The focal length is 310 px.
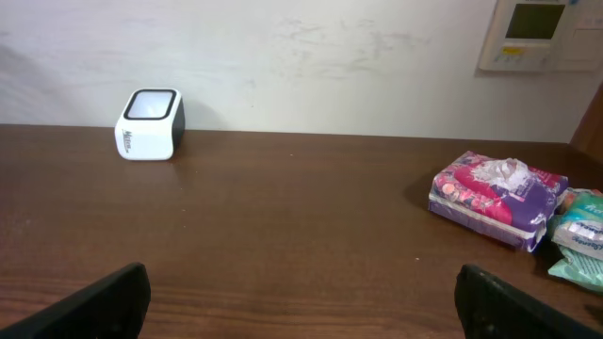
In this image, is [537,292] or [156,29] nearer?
[537,292]

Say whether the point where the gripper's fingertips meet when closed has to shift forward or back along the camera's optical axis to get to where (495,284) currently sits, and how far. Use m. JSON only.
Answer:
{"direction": "back", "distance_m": 0.018}

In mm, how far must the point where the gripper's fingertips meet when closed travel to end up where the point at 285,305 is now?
208

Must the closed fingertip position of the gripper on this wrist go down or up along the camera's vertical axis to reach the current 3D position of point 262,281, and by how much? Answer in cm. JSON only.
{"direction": "down", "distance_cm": 7.8}

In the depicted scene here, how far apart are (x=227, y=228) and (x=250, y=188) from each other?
90 mm

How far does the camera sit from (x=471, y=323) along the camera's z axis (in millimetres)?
86

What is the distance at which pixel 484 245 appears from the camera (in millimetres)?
359

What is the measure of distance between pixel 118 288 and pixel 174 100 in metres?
0.52

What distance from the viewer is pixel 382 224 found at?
15.23 inches

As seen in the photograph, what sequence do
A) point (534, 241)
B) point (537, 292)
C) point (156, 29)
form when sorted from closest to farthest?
1. point (537, 292)
2. point (534, 241)
3. point (156, 29)

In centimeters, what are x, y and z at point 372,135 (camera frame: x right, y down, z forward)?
(15.4, -6.9, 63.7)

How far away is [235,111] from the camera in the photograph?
615mm

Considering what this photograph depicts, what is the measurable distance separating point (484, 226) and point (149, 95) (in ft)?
1.82

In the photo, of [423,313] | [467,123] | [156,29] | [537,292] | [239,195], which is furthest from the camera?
[467,123]

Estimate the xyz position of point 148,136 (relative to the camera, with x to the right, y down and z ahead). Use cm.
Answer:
(-24.1, -5.2, 48.9)

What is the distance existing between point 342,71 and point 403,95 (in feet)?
0.43

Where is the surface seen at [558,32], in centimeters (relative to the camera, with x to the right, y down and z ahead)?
(44.6, -23.4, 52.0)

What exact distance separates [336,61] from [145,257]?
44.5cm

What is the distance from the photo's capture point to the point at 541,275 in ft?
1.05

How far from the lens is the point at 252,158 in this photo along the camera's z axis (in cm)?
53.1

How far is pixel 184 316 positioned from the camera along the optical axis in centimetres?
26.8

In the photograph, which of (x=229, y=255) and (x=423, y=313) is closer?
(x=423, y=313)

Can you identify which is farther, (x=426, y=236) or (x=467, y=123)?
(x=467, y=123)

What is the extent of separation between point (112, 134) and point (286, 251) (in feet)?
1.55

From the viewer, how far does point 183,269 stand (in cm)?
31.3

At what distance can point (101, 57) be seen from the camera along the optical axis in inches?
22.21

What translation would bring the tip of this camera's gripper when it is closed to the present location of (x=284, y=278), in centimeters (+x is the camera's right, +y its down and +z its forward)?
(-1.5, 7.6, 21.4)
